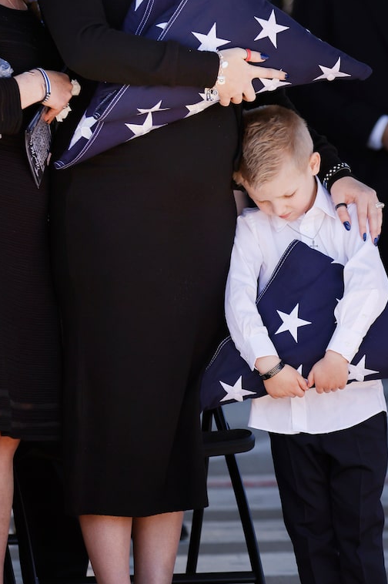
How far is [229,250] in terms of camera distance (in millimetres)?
7301

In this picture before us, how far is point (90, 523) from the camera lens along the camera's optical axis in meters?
7.19

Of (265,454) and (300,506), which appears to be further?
(265,454)

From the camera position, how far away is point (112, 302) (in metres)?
7.04

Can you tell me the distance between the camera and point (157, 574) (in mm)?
7337

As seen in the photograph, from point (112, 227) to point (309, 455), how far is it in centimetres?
72

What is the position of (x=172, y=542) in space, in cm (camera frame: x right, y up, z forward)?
(-5, -58, 737)

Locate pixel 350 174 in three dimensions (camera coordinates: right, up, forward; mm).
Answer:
(379, 284, 7656)

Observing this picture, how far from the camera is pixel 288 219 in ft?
23.9

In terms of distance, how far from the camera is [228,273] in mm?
7263

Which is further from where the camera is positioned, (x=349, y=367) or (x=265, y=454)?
(x=265, y=454)

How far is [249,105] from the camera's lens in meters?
8.02

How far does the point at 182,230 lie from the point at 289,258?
0.26 m

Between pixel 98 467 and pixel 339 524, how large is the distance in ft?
1.91

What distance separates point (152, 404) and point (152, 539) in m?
0.40

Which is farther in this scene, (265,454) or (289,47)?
(265,454)

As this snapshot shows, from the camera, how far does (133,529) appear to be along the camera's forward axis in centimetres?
741

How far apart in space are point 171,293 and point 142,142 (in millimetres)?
344

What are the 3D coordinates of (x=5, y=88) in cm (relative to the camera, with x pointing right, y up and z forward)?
(-41, 44, 683)

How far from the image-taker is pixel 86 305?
7.05 meters

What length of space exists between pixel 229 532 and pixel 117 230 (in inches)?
162
